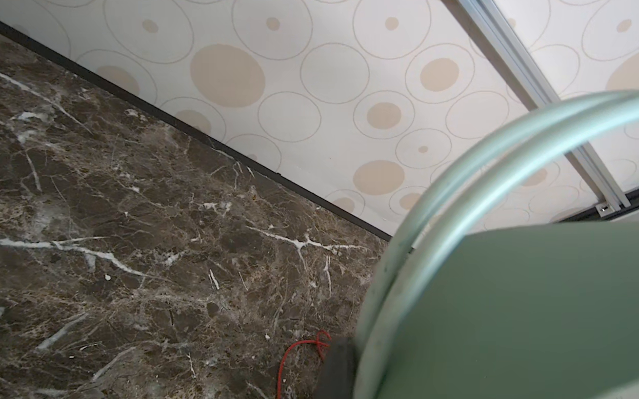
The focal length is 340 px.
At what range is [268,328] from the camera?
512 millimetres

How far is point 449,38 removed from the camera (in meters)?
0.44

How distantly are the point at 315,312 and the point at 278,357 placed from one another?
0.306 feet

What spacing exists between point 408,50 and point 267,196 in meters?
0.32

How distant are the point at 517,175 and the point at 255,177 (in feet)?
1.84

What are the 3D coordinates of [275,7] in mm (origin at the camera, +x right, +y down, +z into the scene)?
(-55, -230, 429)

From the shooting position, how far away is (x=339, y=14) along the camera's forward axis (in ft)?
1.41

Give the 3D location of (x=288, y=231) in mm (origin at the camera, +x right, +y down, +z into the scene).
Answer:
(-49, 48, 602)

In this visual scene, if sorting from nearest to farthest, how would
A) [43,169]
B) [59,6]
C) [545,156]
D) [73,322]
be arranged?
[545,156], [73,322], [43,169], [59,6]

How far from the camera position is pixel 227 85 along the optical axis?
526mm

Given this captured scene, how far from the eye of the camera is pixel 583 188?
0.67 metres

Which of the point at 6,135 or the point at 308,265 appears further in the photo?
the point at 308,265

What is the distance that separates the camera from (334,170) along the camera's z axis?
67.5 cm

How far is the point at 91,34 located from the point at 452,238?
0.56 m

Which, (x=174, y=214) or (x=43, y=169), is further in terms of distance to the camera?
(x=174, y=214)

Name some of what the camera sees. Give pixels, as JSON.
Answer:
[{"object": "headband", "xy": [565, 333]}]

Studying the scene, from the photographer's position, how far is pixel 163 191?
1.602 feet

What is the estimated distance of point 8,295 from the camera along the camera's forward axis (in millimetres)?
358
